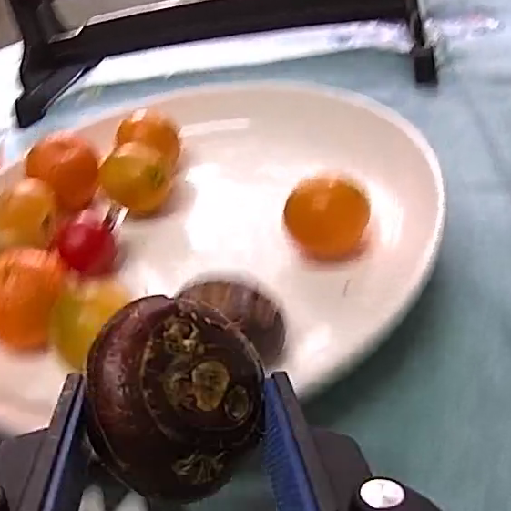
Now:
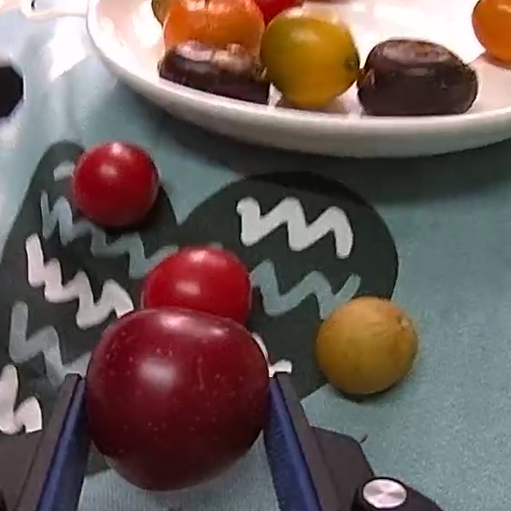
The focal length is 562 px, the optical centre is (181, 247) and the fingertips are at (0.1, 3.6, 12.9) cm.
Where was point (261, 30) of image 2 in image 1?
[63, 300]
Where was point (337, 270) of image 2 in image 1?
out of view
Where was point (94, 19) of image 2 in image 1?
out of view
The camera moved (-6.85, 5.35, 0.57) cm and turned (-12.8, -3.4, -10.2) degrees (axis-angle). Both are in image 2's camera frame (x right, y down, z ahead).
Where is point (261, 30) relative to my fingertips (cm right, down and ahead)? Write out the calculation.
Match in image 1: (63, 300)
Lens distortion: noticeable, but triangulation still works here
Corrected for the turn = (63, 300) rotated by (12.8, 3.4, 10.2) degrees = (100, 156)
Disparity in x = 100 - 261 = -161 px
Pixels from centre = 100 - 181 = -81 px
Depth = (focal length * move right - pixels from centre * move ahead) / disparity = (562 * (-6.85) - (-81) * 0.57) / (-161) = (-3849.7 - (-46.17)) / (-161) = -3803.53 / (-161) = 23.6 cm
Right of the camera ≈ 3.6 cm
Down from the camera ≈ -9.7 cm
From the fingertips = (right, down, depth) - fingertips = (3.6, -9.7, 23.6) - (0.1, 3.6, 12.9) = (3.5, -13.3, 10.7) cm
Would closing now pinch that exact spot? no
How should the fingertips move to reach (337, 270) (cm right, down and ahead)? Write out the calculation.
Match in image 1: out of view, so can't triangulate
Depth by eye ≈ 17.0 cm
Right of the camera = (x - centre x) * depth / focal length = (337 - 181) * 17.0 / 562 = 4.7 cm
Down from the camera = (y - centre y) * depth / focal length = (270 - 247) * 17.0 / 562 = 0.7 cm
From the fingertips = (right, down, depth) - fingertips = (4.7, 0.7, 17.0) - (0.1, 3.6, 12.9) = (4.6, -2.9, 4.1) cm
Would closing now pinch that exact spot? no
